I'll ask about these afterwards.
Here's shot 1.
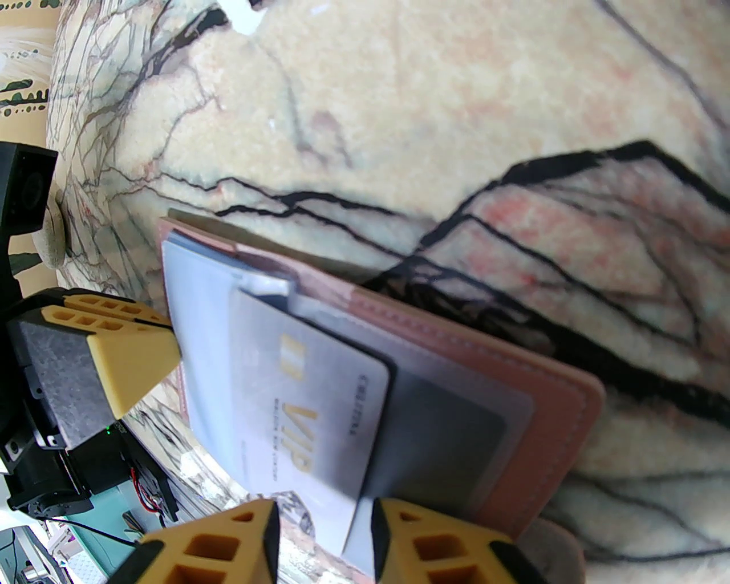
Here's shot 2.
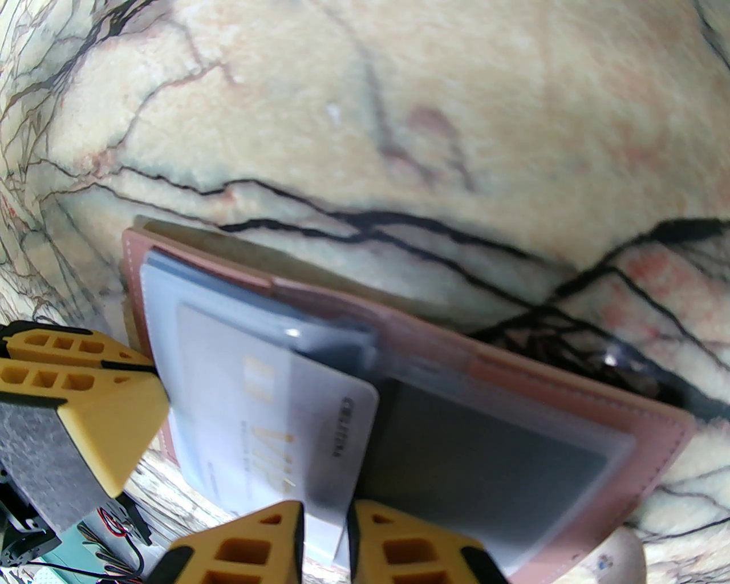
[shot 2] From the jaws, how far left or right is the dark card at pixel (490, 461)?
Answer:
1.2 inches to the right
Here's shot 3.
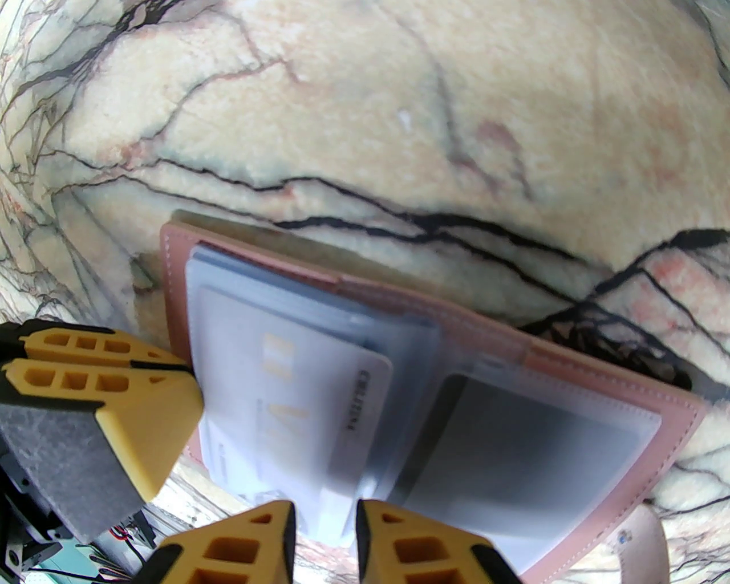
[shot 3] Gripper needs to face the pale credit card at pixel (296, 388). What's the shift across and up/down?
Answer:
0.4 inches to the left and 0.8 inches up
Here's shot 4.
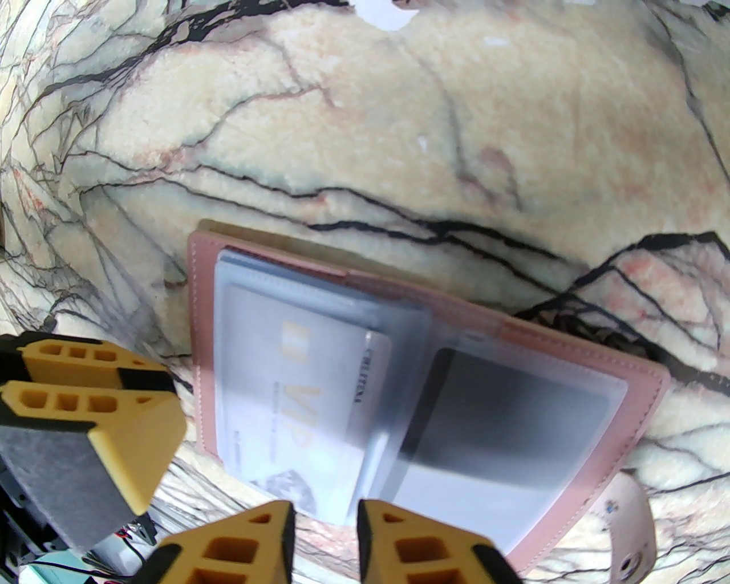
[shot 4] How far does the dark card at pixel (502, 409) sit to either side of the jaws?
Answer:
1.7 inches to the right
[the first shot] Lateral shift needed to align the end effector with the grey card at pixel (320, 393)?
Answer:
0.2 inches to the left
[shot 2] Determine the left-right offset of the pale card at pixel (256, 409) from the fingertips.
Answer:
0.8 inches to the left
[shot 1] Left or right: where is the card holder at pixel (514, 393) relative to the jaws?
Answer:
Right
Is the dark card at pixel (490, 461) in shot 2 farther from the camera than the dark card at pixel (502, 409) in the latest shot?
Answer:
No
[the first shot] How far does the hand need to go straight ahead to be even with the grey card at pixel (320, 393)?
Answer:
About 0.6 inches
